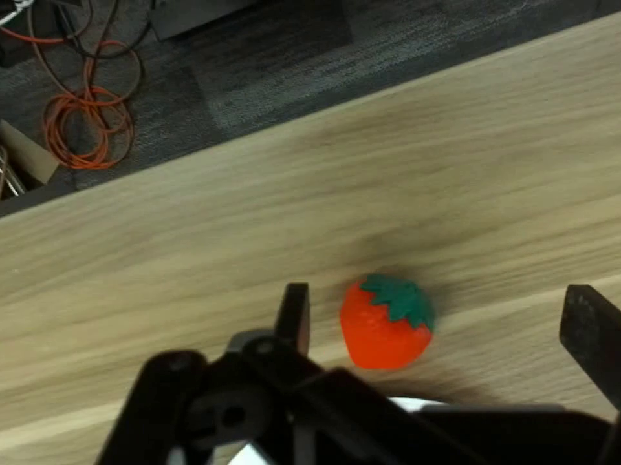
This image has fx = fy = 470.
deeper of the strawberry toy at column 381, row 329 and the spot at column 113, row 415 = spot at column 113, row 415
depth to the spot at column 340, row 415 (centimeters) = 8
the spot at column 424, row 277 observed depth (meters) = 0.25
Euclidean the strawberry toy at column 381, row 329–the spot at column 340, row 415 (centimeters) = 13
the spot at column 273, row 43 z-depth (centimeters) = 123
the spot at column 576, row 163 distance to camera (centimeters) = 22
